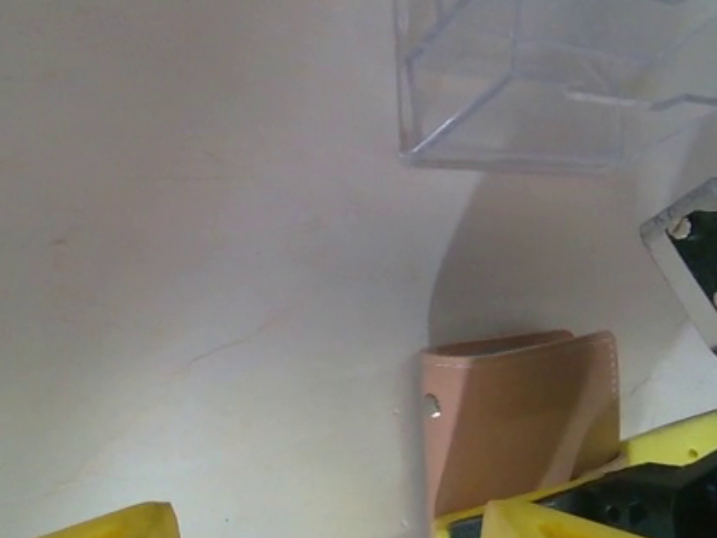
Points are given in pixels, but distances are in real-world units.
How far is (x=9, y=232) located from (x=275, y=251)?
0.07 m

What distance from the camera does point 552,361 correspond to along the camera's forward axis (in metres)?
0.22

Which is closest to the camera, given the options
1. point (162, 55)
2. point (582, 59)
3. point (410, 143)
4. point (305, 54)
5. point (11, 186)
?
point (11, 186)

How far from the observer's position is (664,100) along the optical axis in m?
0.29

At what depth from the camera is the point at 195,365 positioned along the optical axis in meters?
0.18

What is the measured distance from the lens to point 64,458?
157 mm

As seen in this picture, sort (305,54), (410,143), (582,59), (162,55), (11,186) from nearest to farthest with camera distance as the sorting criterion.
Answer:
(11,186) → (162,55) → (305,54) → (410,143) → (582,59)

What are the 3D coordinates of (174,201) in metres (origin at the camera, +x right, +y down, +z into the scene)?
(-0.048, -0.017, 0.173)

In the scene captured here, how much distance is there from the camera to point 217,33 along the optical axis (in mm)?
180

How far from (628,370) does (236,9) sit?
8.06 inches

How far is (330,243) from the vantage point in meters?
0.20

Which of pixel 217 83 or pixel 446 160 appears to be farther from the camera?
pixel 446 160

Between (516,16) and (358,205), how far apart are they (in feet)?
0.32

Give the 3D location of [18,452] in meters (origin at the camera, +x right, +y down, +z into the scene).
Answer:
(-0.079, 0.043, 0.151)

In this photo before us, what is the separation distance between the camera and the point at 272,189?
0.19m

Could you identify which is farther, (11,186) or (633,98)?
(633,98)

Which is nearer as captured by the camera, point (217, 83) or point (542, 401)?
point (217, 83)

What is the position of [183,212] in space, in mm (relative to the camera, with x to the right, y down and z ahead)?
(-46, -15, 174)

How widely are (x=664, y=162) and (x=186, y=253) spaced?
8.46 inches

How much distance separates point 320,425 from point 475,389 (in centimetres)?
4.7

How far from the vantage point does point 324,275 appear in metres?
0.20

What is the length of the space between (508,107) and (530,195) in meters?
0.03

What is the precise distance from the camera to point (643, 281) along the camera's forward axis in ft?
0.94
